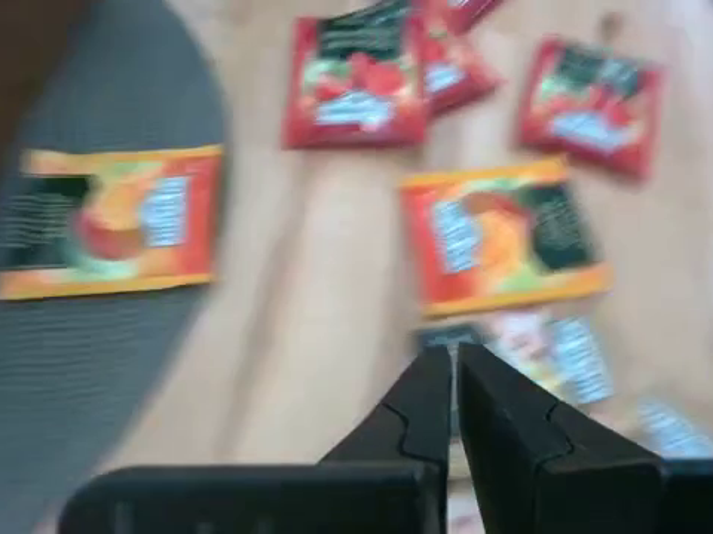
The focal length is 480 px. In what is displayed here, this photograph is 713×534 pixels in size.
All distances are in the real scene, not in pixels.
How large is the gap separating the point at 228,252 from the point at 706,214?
0.210m

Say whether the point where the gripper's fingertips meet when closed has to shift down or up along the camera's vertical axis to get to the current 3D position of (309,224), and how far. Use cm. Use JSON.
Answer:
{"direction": "up", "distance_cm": 3.8}

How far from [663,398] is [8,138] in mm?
284

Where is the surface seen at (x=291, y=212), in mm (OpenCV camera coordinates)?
(-26, -22, 203)

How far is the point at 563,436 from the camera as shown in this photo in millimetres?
61

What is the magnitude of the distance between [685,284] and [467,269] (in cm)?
9.4

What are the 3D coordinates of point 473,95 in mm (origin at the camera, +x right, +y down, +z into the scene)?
(56, -83, 228)

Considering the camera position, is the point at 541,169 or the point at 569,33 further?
the point at 569,33

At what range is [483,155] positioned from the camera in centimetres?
21.6

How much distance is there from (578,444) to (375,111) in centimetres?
18.5

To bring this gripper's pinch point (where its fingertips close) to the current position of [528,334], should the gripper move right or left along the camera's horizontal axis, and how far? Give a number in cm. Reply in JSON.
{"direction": "right", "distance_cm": 4.4}

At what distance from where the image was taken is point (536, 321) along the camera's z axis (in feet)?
0.585

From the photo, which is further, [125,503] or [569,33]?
[569,33]

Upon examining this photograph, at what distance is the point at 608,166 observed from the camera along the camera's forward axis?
212 mm

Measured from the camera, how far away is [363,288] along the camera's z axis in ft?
0.617

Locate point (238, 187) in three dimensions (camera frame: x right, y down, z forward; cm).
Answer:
(-4.9, -3.3, 20.8)

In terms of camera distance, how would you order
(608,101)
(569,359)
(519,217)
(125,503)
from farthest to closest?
(608,101) > (519,217) > (569,359) > (125,503)

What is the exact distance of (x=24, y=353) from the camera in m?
0.177

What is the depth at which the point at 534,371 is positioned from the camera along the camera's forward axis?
0.169 m

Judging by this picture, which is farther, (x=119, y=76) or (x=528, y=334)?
(x=119, y=76)

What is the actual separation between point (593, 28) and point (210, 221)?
0.227 m

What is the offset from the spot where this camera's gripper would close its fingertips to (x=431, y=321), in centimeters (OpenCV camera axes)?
(0.8, 0.0, 7.4)

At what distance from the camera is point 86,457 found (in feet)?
0.532

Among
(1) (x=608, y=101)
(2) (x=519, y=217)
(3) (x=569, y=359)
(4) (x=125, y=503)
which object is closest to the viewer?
(4) (x=125, y=503)

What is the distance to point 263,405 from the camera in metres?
0.169

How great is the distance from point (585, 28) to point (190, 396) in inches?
10.54

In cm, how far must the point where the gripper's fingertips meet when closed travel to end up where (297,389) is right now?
7.9
